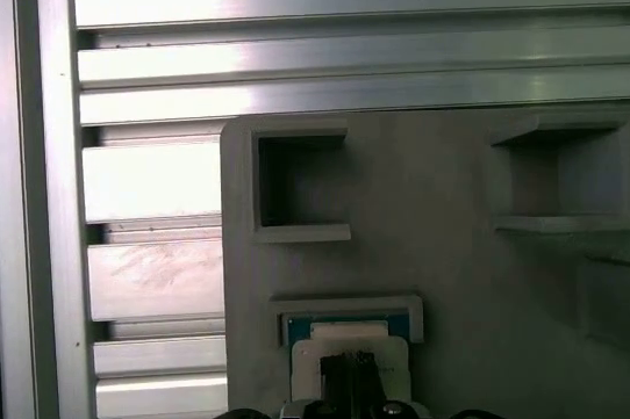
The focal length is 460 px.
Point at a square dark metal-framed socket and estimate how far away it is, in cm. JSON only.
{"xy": [564, 171], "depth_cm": 17.9}
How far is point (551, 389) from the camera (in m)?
0.184
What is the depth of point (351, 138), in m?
0.184
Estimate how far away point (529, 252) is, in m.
0.185
